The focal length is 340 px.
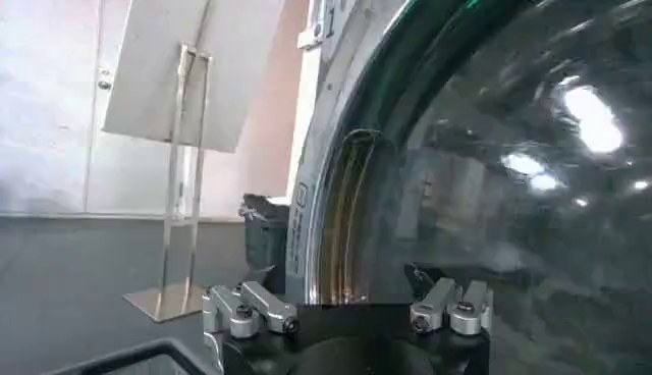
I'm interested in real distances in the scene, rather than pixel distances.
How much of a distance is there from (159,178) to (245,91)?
1.991m

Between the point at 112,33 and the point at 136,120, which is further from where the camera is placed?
the point at 112,33

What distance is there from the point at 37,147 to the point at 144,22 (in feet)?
7.149

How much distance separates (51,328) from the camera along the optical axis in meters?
1.145

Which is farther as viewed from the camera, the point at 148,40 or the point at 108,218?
the point at 108,218

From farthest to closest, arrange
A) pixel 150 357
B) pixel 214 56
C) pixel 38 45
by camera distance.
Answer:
pixel 38 45 > pixel 214 56 > pixel 150 357

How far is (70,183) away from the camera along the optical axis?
9.163 feet

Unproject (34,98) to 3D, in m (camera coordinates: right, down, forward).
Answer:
(-2.324, -0.752, 2.622)

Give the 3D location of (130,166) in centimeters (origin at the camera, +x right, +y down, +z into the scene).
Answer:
(-180.3, -25.0, 303.5)

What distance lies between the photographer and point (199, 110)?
1.493 m

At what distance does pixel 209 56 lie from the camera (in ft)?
4.772

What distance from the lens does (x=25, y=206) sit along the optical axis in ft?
8.666

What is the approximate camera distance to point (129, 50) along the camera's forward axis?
1.236 meters

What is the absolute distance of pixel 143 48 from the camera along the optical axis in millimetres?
1267

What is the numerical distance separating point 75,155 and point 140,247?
4.046ft

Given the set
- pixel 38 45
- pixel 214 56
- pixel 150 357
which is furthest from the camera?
pixel 38 45

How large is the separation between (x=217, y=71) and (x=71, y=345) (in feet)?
3.824

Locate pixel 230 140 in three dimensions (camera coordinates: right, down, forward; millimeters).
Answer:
(-489, -266, 1663)

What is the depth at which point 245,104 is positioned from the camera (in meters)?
1.656

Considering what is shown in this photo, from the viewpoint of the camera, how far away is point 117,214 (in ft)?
9.877

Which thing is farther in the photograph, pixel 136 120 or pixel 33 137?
pixel 33 137

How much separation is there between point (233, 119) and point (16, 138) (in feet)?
7.110

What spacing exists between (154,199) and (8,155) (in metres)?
1.066
